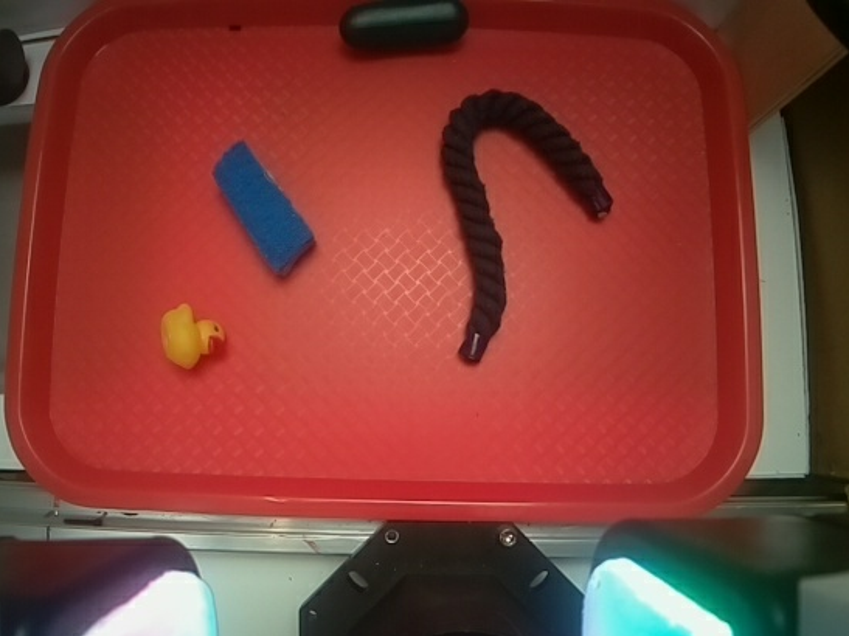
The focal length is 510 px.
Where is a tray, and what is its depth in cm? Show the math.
Location: (379, 467)
Edge pixels: (17, 261), (755, 261)
Size in pixels = 755 - 17 = 738 px
Actual size ≈ 41.3 cm
Distance from the camera = focal length × actual size / size in pixels = 510 × 41.3 / 738 = 28.5 cm
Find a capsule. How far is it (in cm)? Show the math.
Location: (404, 24)
Edge pixels: (340, 25), (467, 25)
Size in pixels = 467 - 340 = 127 px
Actual size ≈ 7.3 cm
Distance from the camera = focal length × actual size / size in pixels = 510 × 7.3 / 127 = 29.3 cm
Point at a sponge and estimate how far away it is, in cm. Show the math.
Location: (264, 207)
Edge pixels: (225, 152), (297, 261)
Size in pixels = √((297 - 225)² + (261 - 152)²) = 131 px
Actual size ≈ 7.3 cm
Distance from the camera = focal length × actual size / size in pixels = 510 × 7.3 / 131 = 28.4 cm
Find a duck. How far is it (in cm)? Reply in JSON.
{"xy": [188, 335], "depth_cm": 26.2}
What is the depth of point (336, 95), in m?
0.295
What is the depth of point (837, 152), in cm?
25.9
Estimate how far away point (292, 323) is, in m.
0.286
